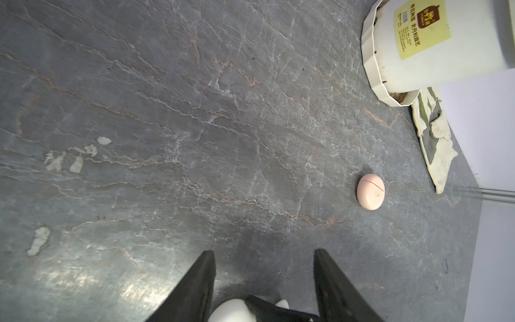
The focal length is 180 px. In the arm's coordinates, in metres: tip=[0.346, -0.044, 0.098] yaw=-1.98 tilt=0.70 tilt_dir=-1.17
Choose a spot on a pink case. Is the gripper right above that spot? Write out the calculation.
Pink case: at (370, 192)
Going straight down, the gripper lands at: (212, 219)
Error right in the image ≈ 0.219 m
Error up in the image ≈ 0.009 m
Image right, in the arm's axes = (cos(yaw), sin(yaw)) = (cos(-1.98), sin(-1.98)) = (-0.398, -0.917)
Image up, in the arm's axes = (-sin(yaw), cos(yaw)) = (0.917, -0.398)
Move = error right * image right + error up * image up = 0.219 * (-0.398, -0.917) + 0.009 * (0.917, -0.398) = (-0.079, -0.204) m
Goal = tip + move = (0.346, -0.044) + (-0.079, -0.204) = (0.267, -0.248) m
Length of the move = sqrt((-0.079)^2 + (-0.204)^2) = 0.219 m
Lined up (within 0.02 m)? 0.219 >= 0.02, so no
